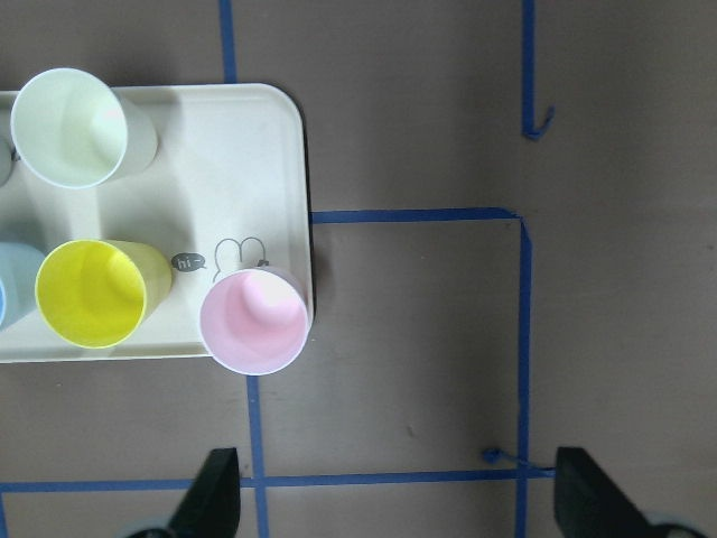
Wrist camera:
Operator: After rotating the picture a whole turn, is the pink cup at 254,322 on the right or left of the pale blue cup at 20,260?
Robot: right
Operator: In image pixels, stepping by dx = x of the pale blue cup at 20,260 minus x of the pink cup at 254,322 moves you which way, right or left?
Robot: left
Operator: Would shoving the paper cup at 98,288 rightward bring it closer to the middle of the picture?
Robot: yes
